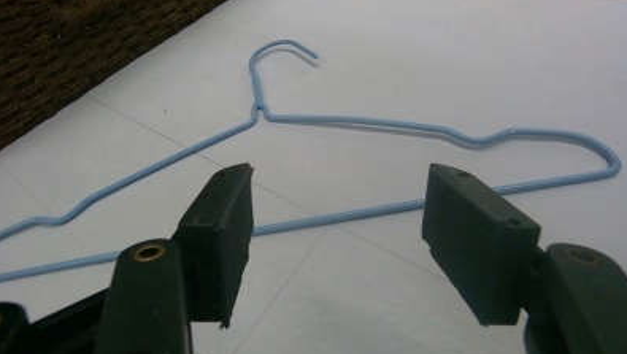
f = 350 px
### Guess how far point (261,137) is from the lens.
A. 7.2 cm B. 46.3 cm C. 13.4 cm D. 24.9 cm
D.

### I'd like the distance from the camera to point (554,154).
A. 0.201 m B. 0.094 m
A.

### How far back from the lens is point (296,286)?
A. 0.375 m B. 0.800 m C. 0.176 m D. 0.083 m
C.

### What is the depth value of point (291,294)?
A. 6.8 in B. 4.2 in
A.

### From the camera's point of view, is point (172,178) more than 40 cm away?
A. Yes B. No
B.

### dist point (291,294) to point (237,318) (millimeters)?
29 mm

